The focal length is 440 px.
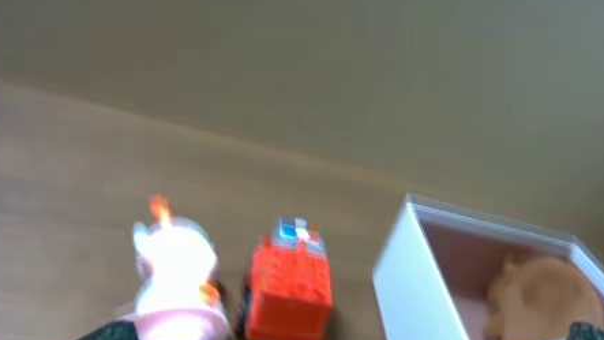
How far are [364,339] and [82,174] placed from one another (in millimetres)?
310

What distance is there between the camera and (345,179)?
606mm

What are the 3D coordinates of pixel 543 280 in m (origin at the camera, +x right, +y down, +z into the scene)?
(0.213, 0.097, 0.364)

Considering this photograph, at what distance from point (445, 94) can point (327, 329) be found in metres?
0.39

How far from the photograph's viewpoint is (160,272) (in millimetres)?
309

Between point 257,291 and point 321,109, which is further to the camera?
point 321,109

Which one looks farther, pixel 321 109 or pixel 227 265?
pixel 321 109

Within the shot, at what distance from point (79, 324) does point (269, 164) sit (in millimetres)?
315

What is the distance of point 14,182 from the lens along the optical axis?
41.3 cm

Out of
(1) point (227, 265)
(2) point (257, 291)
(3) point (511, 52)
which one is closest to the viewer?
(2) point (257, 291)

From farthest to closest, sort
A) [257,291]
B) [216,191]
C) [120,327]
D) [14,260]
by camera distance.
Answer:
[216,191] → [14,260] → [257,291] → [120,327]

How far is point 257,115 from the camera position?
24.01 inches

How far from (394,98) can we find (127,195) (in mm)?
356

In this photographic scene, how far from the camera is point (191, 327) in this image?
10.87 inches

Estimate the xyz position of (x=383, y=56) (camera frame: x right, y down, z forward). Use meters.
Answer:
(0.108, -0.148, 0.575)

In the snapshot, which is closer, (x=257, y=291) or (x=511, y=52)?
(x=257, y=291)

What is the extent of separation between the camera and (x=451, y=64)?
1.906 ft

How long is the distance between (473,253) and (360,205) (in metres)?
0.18

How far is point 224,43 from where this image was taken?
22.21 inches

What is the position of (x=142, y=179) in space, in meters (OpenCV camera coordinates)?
(-0.161, 0.010, 0.472)

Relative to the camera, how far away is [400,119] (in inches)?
24.32

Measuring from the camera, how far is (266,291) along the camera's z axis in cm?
27.8

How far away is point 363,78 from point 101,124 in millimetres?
326
